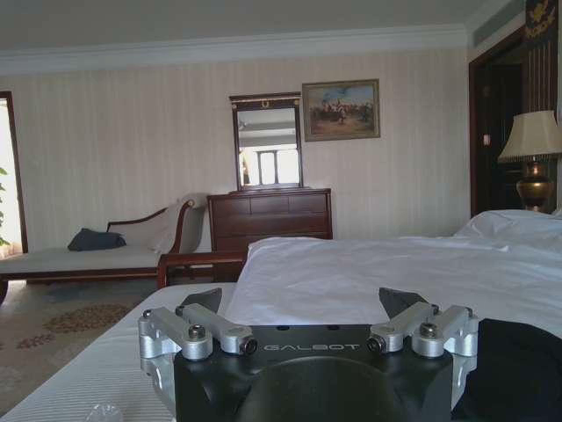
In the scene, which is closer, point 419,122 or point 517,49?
point 517,49

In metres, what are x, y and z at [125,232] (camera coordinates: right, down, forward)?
(-1.668, 0.170, 3.648)

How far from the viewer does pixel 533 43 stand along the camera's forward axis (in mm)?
2621

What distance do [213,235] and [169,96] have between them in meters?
1.59

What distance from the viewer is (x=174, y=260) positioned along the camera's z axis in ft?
5.79

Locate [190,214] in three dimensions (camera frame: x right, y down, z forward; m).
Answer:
(-0.828, -0.021, 3.123)

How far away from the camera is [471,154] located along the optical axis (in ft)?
11.87

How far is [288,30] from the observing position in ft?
11.48

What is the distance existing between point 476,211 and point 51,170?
4.55 m

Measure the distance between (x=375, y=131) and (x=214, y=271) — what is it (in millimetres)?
2192

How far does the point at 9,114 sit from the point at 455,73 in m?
4.76

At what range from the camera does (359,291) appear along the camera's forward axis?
0.86m

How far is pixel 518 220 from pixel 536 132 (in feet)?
3.98

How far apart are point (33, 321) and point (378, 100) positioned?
3.69 meters

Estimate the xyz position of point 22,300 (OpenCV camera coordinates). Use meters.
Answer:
(-2.392, 0.768, 3.151)

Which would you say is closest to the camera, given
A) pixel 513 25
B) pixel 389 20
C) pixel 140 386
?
pixel 140 386

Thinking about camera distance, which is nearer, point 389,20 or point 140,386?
point 140,386

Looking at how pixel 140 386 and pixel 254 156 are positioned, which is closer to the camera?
pixel 140 386

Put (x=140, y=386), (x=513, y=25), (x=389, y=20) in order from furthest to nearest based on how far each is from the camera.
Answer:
1. (x=389, y=20)
2. (x=513, y=25)
3. (x=140, y=386)

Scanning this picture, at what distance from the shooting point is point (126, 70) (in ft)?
11.91

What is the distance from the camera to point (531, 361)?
43.8 cm

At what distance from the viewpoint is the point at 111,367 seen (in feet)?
2.94

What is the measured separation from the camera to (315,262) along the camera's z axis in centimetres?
119.4
